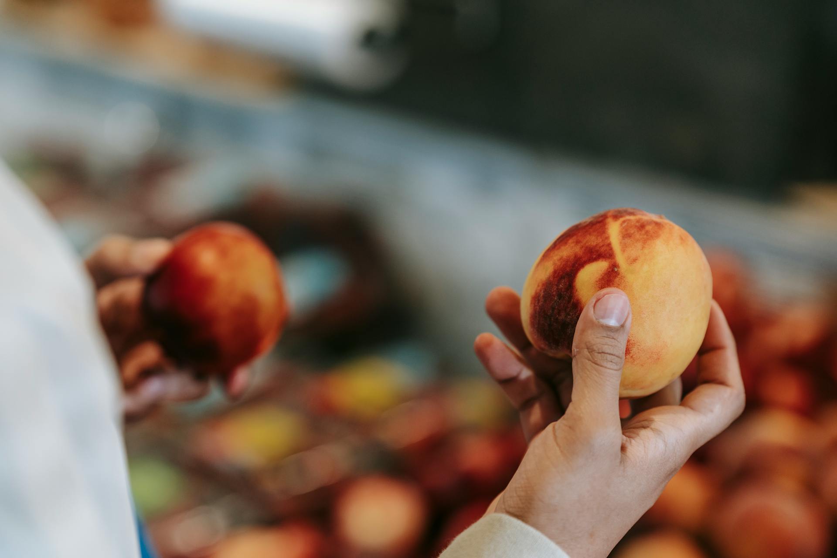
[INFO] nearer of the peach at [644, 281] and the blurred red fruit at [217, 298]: The peach
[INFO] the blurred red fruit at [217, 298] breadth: 7.5 cm
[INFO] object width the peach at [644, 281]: 6.7 cm
